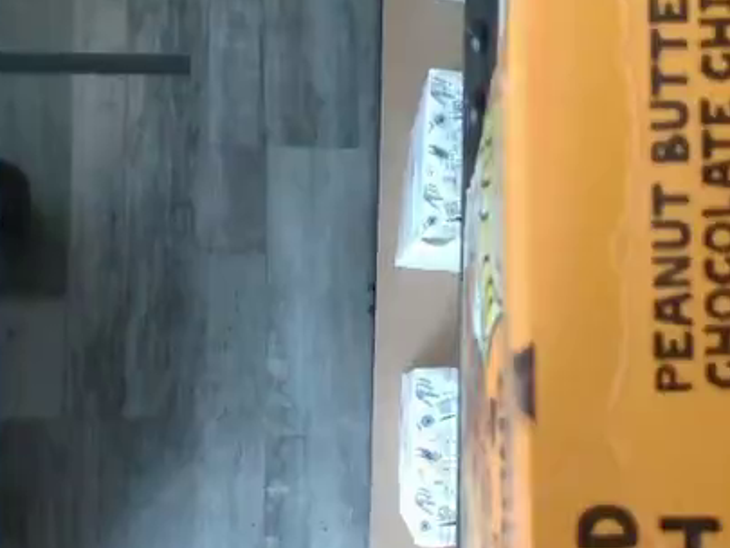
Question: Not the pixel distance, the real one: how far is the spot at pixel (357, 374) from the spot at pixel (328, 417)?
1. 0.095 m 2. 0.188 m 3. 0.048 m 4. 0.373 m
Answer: 3. 0.048 m

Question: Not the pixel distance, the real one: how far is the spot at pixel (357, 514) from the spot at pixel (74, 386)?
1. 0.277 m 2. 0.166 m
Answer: 1. 0.277 m

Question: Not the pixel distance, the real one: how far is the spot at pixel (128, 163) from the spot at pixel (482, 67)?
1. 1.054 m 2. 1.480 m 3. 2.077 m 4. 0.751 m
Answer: 4. 0.751 m

